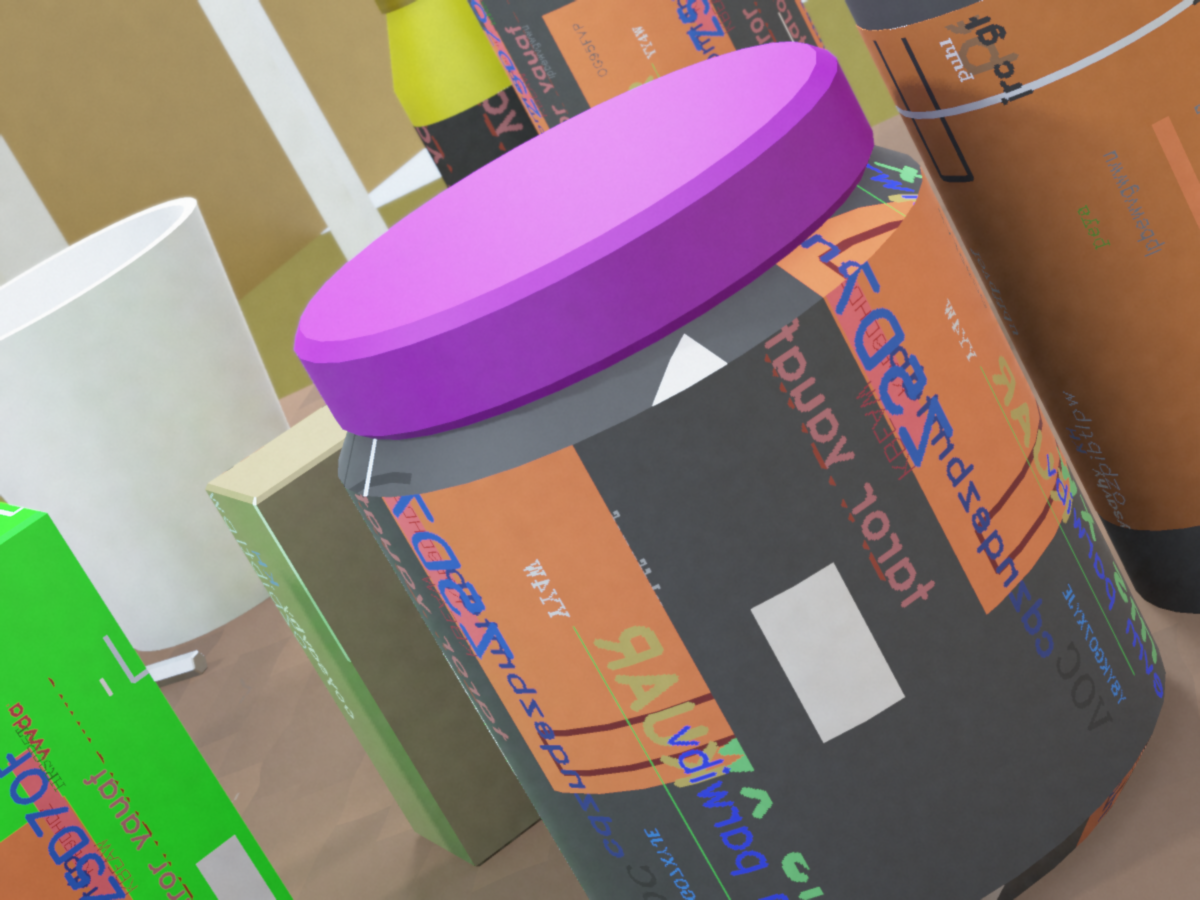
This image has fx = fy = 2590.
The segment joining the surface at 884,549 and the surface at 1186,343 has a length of three inches.
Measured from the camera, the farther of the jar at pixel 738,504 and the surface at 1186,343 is the surface at 1186,343.
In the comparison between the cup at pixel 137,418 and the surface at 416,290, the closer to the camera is the surface at 416,290.
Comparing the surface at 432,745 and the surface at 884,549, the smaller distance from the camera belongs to the surface at 884,549.
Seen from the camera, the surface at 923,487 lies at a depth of thirteen inches.
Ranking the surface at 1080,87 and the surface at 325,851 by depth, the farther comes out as the surface at 325,851.
